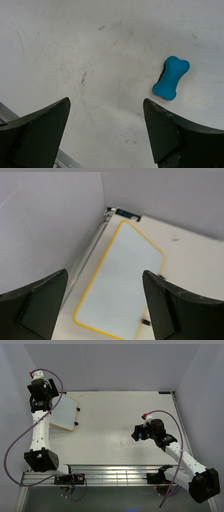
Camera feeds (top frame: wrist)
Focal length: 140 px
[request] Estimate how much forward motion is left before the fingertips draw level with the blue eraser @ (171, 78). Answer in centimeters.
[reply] 7.3 cm.
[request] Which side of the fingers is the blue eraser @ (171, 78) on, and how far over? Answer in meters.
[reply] 0.104 m to the right.
